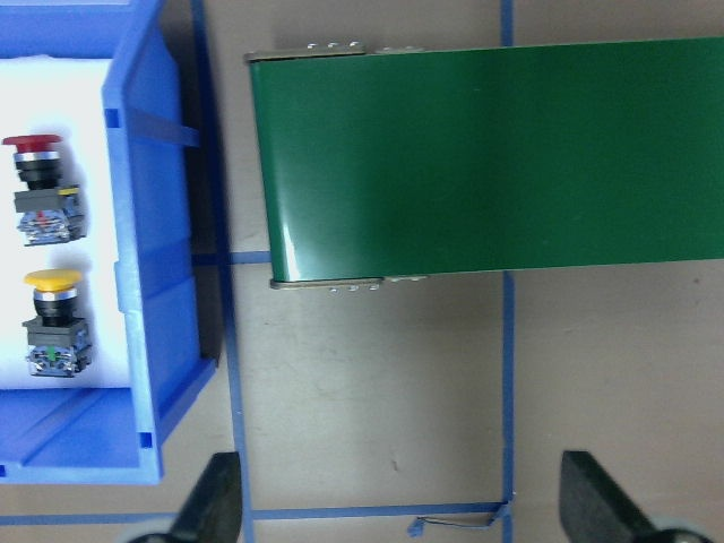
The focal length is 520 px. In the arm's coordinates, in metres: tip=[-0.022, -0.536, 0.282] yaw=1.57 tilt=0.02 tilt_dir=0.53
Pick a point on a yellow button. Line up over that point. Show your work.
Yellow button: at (46, 279)
Where the gripper would land: (378, 297)
Gap right in the image: about -0.245 m
Gap up in the image: about 0.029 m
Image right, in the arm's axes = (cos(yaw), sin(yaw)) = (cos(1.57), sin(1.57)) = (0.001, 1.000)
Image up, in the arm's axes = (-sin(yaw), cos(yaw)) = (-1.000, 0.001)
Move = gap right * image right + gap up * image up = -0.245 * (0.001, 1.000) + 0.029 * (-1.000, 0.001) = (-0.029, -0.245) m
New position = tip + move = (-0.022, -0.536) + (-0.029, -0.245) = (-0.051, -0.781) m
Distance to move = sqrt((-0.029)^2 + (-0.245)^2) = 0.247 m
Lined up already (within 0.02 m)? 0.247 >= 0.02, so no
